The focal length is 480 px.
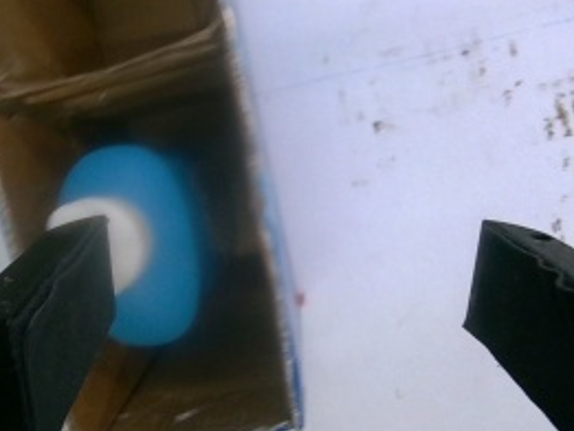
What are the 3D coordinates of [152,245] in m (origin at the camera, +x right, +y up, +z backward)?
(-0.047, -0.010, -0.164)

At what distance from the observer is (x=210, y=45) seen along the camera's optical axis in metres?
0.174

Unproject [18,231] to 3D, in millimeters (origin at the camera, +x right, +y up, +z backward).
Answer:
(-106, -7, -180)

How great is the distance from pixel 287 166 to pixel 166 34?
0.123 m

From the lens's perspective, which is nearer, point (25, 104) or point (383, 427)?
point (25, 104)

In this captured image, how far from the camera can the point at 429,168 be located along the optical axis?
34.3cm

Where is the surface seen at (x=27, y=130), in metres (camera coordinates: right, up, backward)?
(-0.114, 0.037, -0.199)

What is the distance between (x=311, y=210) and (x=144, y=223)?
194 millimetres

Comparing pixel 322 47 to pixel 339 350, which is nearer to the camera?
pixel 322 47

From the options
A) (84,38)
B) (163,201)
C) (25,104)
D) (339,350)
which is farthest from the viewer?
(339,350)

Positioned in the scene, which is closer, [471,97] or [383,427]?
[471,97]

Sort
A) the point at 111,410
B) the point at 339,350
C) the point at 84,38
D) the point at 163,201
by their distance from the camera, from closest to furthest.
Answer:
the point at 163,201
the point at 111,410
the point at 84,38
the point at 339,350

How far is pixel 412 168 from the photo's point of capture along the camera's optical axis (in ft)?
1.126

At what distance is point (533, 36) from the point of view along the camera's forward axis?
13.18 inches

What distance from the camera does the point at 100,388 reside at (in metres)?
0.218

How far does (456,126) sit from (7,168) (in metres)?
0.281

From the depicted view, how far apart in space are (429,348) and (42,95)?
0.305 m

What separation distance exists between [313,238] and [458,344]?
13.2 centimetres

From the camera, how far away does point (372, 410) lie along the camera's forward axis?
36.5 centimetres

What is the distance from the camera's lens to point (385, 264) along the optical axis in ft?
1.152

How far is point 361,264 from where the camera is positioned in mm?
350

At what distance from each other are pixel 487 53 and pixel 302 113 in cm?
13.0

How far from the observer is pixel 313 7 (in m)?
0.327
